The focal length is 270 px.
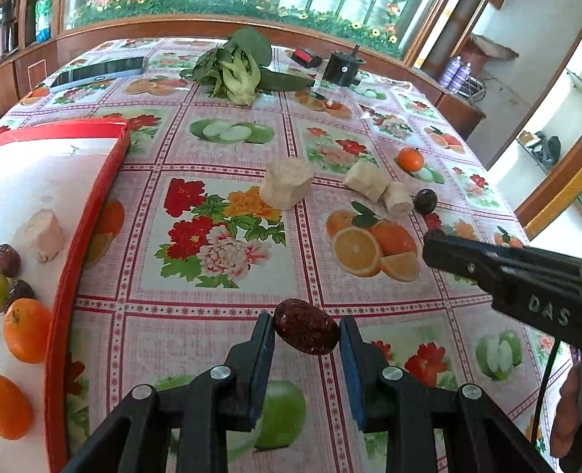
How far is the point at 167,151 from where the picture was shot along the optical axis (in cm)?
21.5

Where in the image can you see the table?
(222, 141)

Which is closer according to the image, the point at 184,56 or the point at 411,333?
the point at 411,333

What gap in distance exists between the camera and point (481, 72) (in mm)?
1145

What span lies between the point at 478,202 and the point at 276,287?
329mm

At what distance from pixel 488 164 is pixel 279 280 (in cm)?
142.4

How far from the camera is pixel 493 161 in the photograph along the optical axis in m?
1.04

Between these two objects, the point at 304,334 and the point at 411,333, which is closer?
the point at 304,334

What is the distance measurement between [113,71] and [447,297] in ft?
1.70

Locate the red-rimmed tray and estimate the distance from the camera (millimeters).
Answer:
(91, 201), 132 millimeters

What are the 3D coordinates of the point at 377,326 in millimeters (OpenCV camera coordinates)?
(58, 60, 167)

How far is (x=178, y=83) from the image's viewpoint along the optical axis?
305 mm

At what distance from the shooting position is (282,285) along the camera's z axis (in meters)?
0.17

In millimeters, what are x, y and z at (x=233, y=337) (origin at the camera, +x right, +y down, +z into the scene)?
(-33, 55, 139)

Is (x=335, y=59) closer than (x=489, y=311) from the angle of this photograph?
No

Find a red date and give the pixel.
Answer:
(305, 328)

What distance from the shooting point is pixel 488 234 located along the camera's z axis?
0.914ft

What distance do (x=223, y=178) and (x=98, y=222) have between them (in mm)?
105

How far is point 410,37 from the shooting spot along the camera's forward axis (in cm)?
102.3

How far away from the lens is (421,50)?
1146 mm
